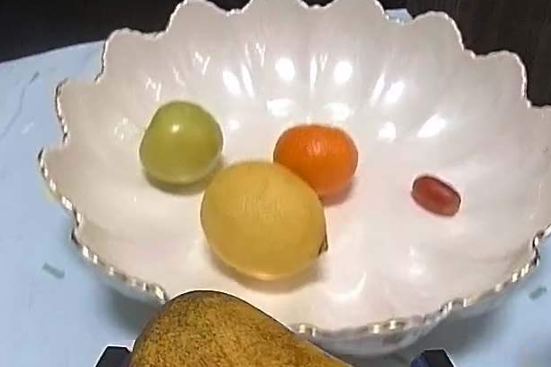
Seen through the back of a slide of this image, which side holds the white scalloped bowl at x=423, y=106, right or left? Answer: left
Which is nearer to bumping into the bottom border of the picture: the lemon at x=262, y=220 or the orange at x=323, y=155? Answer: the lemon
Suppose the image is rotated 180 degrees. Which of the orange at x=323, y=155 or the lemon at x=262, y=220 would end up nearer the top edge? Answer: the lemon
